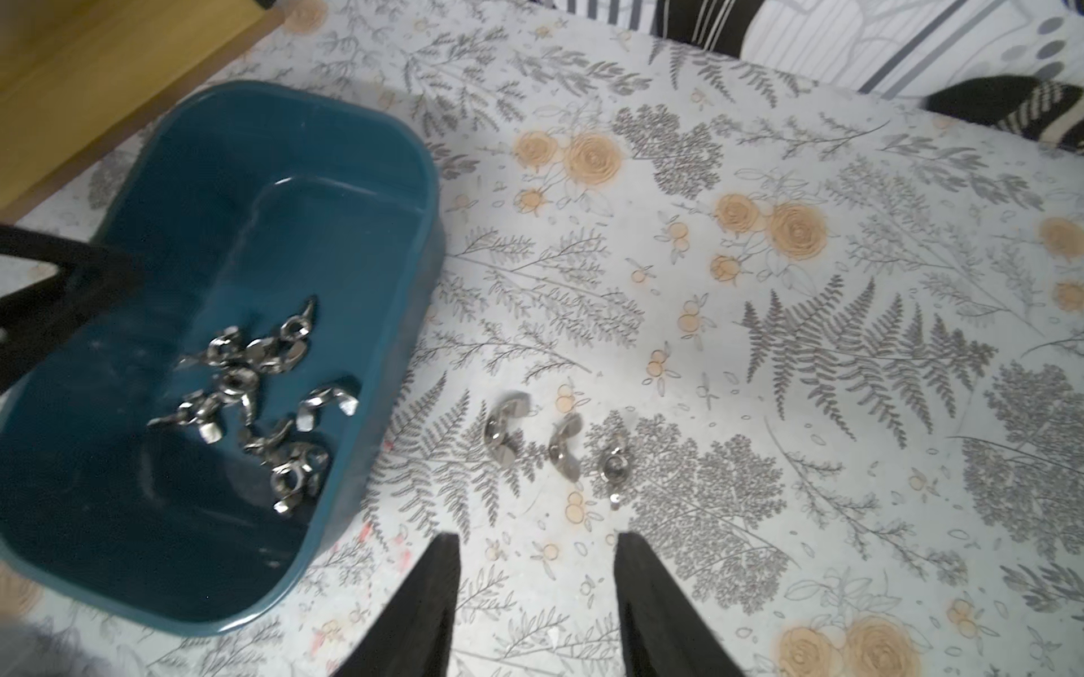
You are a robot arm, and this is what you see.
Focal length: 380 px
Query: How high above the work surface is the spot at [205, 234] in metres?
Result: 0.021 meters.
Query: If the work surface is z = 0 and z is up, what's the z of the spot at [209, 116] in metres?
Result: 0.052 meters.
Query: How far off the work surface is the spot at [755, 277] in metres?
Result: 0.000 meters.
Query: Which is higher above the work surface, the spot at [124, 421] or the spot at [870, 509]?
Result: The spot at [124, 421].
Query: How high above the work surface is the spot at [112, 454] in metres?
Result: 0.023 meters.
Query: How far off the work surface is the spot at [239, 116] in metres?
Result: 0.047 meters.
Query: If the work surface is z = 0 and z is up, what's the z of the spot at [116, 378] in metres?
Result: 0.032 meters.
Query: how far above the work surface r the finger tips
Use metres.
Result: 0.136 meters.
